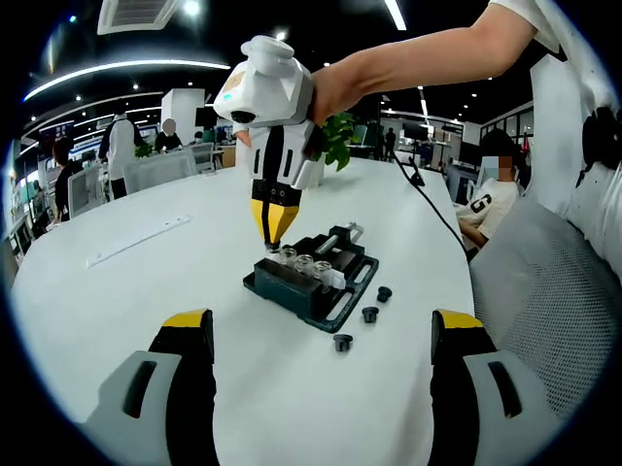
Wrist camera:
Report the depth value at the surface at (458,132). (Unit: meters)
About 4.730 meters.
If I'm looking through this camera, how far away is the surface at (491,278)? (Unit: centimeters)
About 23.0 centimeters.
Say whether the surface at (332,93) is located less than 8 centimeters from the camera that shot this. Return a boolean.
False
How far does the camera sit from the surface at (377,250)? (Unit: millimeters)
About 346 millimeters.
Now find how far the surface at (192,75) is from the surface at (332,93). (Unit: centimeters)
About 588.9 centimeters.
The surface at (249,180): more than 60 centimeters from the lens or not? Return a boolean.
True
